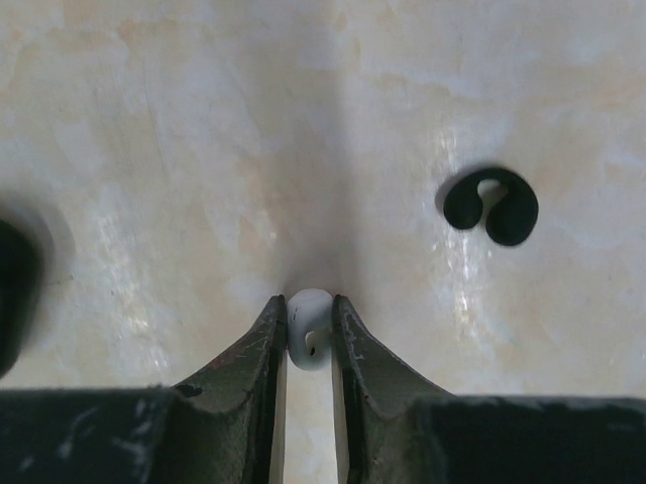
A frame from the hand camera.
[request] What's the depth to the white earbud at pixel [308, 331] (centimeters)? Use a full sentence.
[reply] The white earbud at pixel [308, 331] has a depth from the camera of 14.3cm.
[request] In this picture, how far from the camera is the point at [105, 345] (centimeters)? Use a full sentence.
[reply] Along the camera's viewing axis, the point at [105, 345] is 16.3cm out.
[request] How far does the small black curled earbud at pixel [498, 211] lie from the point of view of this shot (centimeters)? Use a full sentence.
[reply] From the lens, the small black curled earbud at pixel [498, 211] is about 13.3cm away.
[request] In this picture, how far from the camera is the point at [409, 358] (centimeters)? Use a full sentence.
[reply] The distance between the lens and the point at [409, 358] is 15.7cm.
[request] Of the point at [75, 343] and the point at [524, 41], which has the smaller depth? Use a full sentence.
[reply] Comparing the point at [75, 343] and the point at [524, 41], the smaller distance from the camera belongs to the point at [524, 41].
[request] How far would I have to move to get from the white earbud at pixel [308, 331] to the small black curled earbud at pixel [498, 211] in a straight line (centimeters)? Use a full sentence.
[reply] The 3D distance between the white earbud at pixel [308, 331] and the small black curled earbud at pixel [498, 211] comes to 7.1cm.
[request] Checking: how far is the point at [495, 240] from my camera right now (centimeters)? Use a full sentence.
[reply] From the lens, the point at [495, 240] is about 13.4cm away.
